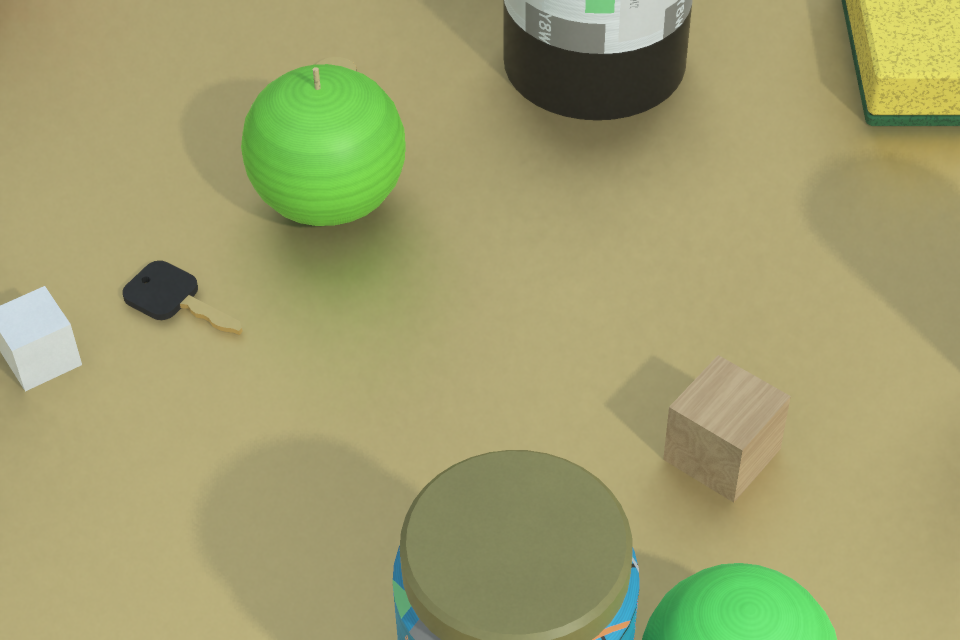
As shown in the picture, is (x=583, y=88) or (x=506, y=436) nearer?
(x=506, y=436)

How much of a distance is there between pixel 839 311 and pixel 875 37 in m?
0.147

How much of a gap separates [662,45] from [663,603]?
306mm

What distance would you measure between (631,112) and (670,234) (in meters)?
0.078

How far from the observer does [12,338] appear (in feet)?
2.269

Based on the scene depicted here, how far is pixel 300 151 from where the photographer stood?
72.0 centimetres

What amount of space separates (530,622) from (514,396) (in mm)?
204

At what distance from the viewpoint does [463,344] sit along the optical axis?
28.35 inches

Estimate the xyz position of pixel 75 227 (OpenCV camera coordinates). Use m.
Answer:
(-0.179, -0.041, 0.768)

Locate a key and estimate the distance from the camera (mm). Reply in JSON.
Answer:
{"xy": [172, 296], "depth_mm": 735}

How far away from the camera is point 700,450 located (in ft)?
2.161

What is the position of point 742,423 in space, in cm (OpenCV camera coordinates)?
(9.8, 3.9, 64.9)

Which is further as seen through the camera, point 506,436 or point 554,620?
point 506,436

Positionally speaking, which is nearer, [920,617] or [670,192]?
[920,617]

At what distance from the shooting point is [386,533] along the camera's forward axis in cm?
65.8

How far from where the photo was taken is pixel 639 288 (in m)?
0.740

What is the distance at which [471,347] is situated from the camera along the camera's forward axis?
719 millimetres

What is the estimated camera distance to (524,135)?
80.4 cm
